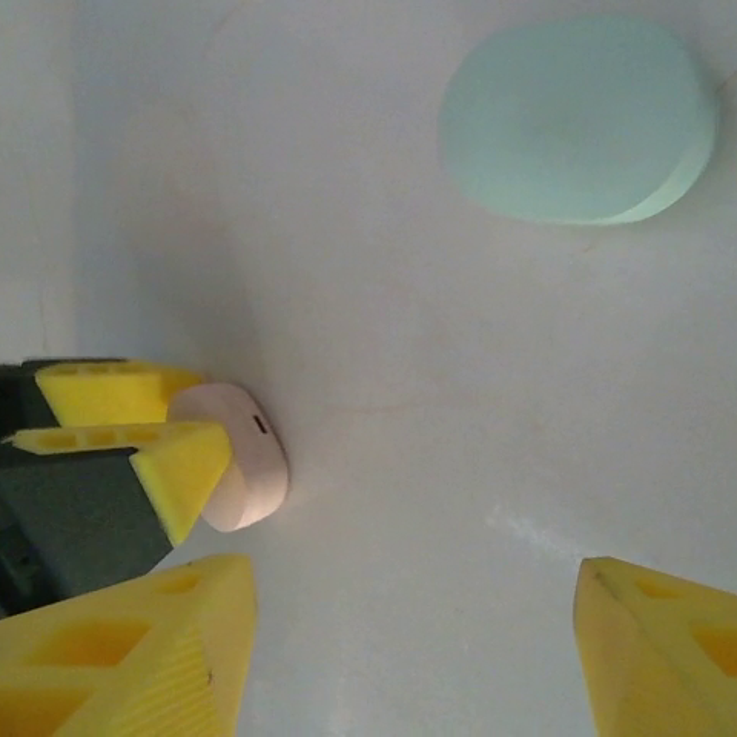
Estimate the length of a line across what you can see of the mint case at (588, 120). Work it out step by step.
Physical size ≈ 6.0 cm
Edge pixels: (439, 120), (717, 120)
Size in the image = 717 - 439 = 278 px
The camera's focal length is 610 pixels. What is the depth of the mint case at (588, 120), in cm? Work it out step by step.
Distance from the camera = focal length × physical size / size in the image = 610 × 6.0 / 278 = 13.2 cm
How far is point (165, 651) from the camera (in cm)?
6.3
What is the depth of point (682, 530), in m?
0.144
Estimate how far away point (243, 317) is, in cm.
24.3
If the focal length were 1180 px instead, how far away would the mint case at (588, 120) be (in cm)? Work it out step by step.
Distance from the camera = focal length × physical size / size in the image = 1180 × 6.0 / 278 = 25.5 cm
